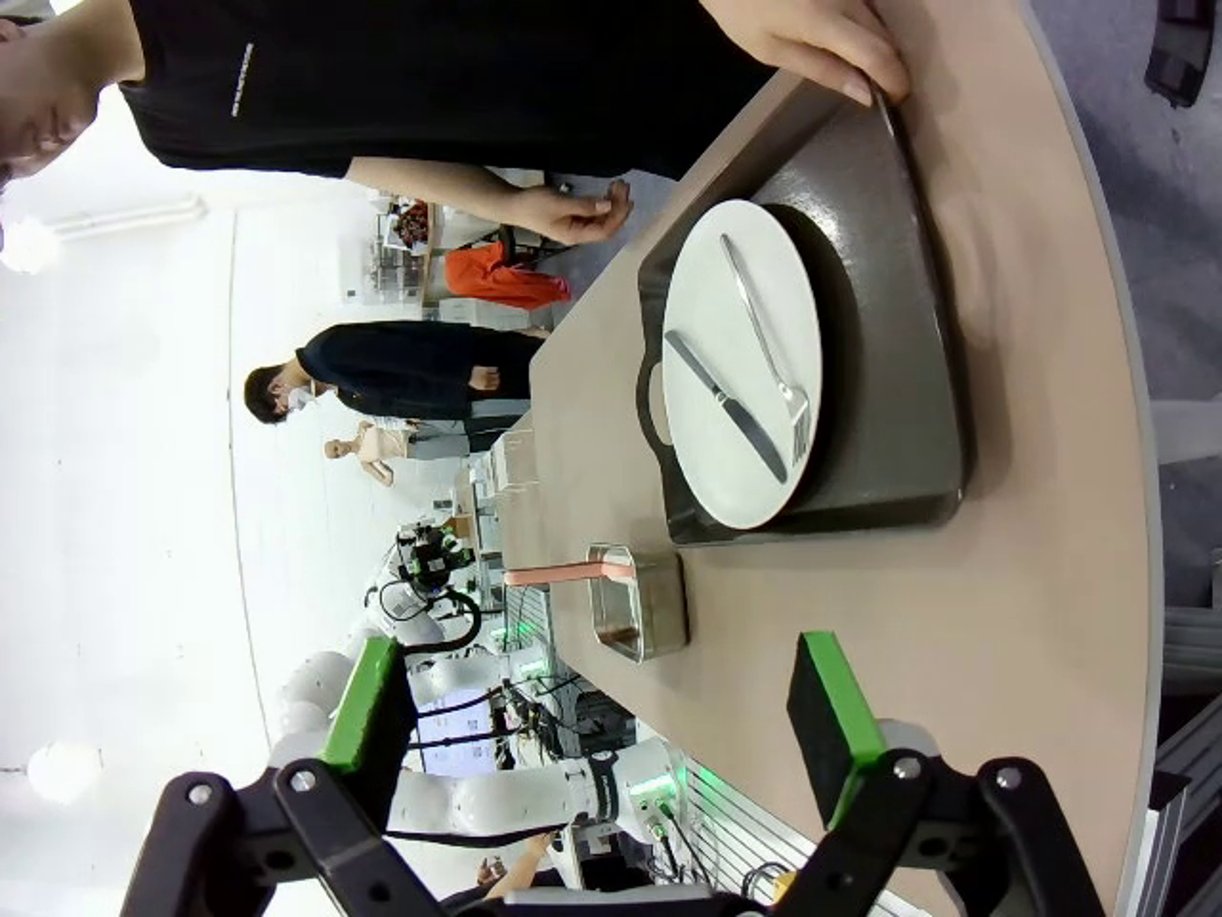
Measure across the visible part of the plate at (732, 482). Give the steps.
Actual span ≈ 25.3 cm
Edge pixels: (742, 201), (742, 528)
Span in pixels = 528 − 201 = 327 px
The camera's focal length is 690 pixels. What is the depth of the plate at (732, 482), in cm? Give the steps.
Distance = focal length × actual span ÷ span in pixels = 690 × 25.3 ÷ 327 = 53.4 cm
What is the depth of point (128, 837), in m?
3.348
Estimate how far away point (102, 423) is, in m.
3.600
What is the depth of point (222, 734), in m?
3.742
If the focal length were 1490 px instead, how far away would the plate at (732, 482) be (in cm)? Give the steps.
Distance = focal length × actual span ÷ span in pixels = 1490 × 25.3 ÷ 327 = 115.3 cm
